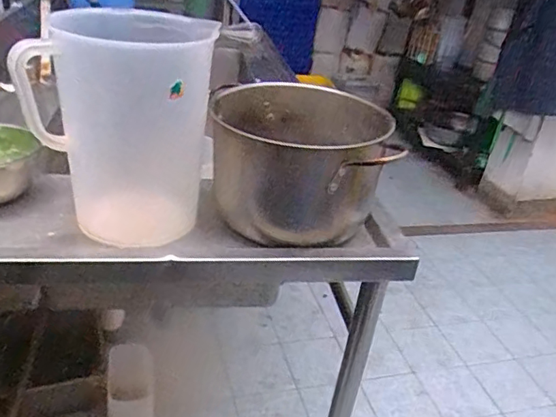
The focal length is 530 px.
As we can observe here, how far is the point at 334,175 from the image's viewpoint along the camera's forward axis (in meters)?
0.645

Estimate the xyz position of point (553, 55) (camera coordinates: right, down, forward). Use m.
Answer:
(1.112, -0.616, 2.129)

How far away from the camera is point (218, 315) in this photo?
1818mm

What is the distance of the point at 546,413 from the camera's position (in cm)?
157.9

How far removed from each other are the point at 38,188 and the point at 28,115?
8.88 inches

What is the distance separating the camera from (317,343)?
1.792 m

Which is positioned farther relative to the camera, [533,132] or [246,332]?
[533,132]

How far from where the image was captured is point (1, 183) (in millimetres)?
751

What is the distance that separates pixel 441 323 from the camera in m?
1.889

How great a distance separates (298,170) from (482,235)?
6.580ft

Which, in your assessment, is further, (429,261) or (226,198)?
(429,261)

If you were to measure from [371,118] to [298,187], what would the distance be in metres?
0.200

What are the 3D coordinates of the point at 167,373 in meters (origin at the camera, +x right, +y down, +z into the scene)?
(-0.339, 0.509, 1.605)

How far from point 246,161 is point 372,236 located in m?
0.233

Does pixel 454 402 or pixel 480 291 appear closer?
pixel 454 402

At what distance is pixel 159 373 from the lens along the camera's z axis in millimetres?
1596

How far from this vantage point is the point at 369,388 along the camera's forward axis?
159.4 centimetres

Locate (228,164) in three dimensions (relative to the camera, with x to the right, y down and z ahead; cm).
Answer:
(-6.7, -6.0, 71.8)

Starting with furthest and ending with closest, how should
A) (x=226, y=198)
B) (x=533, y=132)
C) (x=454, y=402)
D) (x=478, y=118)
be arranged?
(x=478, y=118) → (x=533, y=132) → (x=454, y=402) → (x=226, y=198)

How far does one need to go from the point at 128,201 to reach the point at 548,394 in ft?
4.954

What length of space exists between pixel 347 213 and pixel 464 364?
119.9cm

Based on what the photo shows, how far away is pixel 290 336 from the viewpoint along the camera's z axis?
181.0cm

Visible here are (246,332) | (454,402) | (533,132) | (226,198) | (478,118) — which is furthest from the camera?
(478,118)
